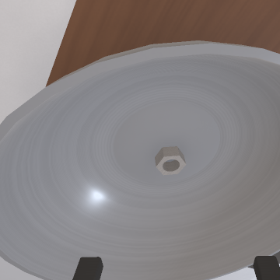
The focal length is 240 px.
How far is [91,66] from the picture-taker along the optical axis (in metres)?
0.07

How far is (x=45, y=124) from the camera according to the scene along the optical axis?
0.12m

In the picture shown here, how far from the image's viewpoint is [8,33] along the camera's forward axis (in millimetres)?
128

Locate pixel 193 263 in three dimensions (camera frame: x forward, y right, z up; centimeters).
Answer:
(19.5, 4.6, -10.2)

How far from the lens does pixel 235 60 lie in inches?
3.91

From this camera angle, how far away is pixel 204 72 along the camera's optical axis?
123 mm

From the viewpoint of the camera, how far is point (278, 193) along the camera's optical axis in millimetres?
165

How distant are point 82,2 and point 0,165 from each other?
0.08 meters

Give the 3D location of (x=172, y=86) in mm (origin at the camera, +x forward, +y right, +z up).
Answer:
(140, 20, 31)

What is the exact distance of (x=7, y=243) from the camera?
135 millimetres

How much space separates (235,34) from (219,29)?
0.034ft

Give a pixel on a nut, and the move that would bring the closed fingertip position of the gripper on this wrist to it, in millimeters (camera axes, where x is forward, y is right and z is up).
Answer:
(171, 165), offset (63, 5, 41)

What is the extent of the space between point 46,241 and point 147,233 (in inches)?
3.09

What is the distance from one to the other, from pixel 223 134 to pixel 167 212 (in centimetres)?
8.6

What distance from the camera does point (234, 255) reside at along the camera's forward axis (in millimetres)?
185

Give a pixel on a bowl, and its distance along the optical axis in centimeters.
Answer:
[112, 187], 19.3 centimeters
